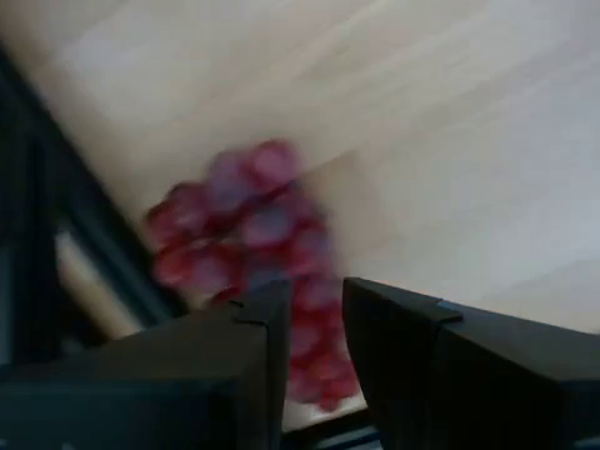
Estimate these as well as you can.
the black table frame rail at (9, 213) observed depth (centimeters): 13.8
camera-to-spot at pixel (0, 208) distance (centimeters): 13.5
distance between the black table frame rail at (9, 213) and the spot at pixel (391, 173) (centimeters): 15.1
farther object (the spot at pixel (304, 329) | the spot at pixel (146, 239)): spot at pixel (146, 239)
